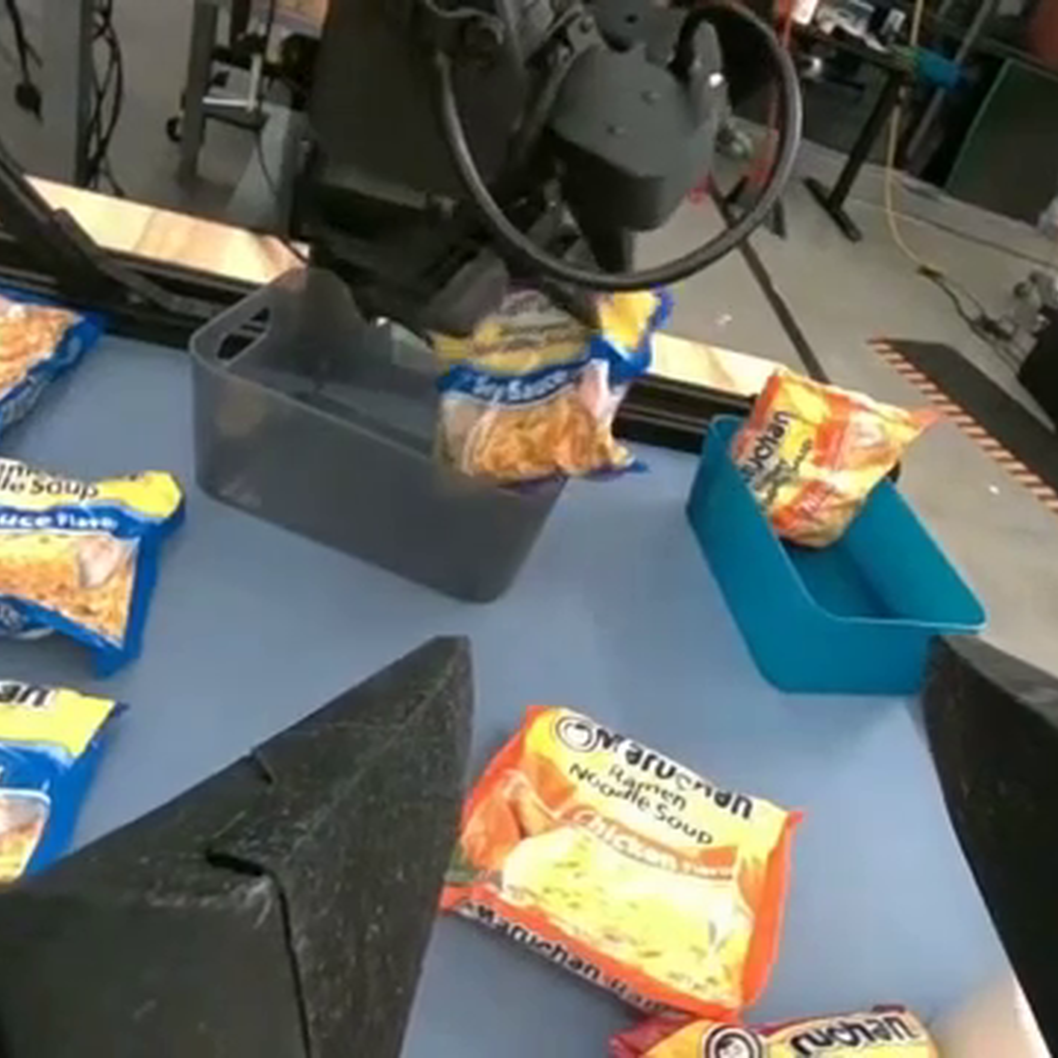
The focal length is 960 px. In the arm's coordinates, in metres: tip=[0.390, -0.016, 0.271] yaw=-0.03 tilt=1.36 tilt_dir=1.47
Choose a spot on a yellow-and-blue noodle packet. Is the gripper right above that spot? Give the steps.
Yellow-and-blue noodle packet: at (527, 389)
Where the gripper would land: below the image
Error right in the image ≈ -0.017 m
Error up in the image ≈ 0.324 m
Image right, in the arm's axes = (cos(yaw), sin(yaw)) = (cos(-0.03), sin(-0.03)) = (1.000, -0.030)
Image up, in the arm's axes = (-sin(yaw), cos(yaw)) = (0.030, 1.000)
Move = error right * image right + error up * image up = -0.017 * (1.000, -0.030) + 0.324 * (0.030, 1.000) = (-0.007, 0.325) m
New position = tip + move = (0.390, -0.016) + (-0.007, 0.325) = (0.383, 0.309) m
Length of the move = sqrt((-0.007)^2 + 0.325^2) = 0.325 m
Lined up (within 0.02 m)? 0.325 >= 0.02, so no
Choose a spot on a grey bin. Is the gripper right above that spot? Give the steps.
Grey bin: at (389, 442)
Where the gripper would land: below the image
Error right in the image ≈ -0.072 m
Error up in the image ≈ 0.325 m
Image right, in the arm's axes = (cos(yaw), sin(yaw)) = (cos(-0.03), sin(-0.03)) = (1.000, -0.030)
Image up, in the arm's axes = (-sin(yaw), cos(yaw)) = (0.030, 1.000)
Move = error right * image right + error up * image up = -0.072 * (1.000, -0.030) + 0.325 * (0.030, 1.000) = (-0.062, 0.327) m
New position = tip + move = (0.390, -0.016) + (-0.062, 0.327) = (0.328, 0.311) m
Length of the move = sqrt((-0.062)^2 + 0.327^2) = 0.333 m
Lined up (within 0.02 m)? 0.333 >= 0.02, so no
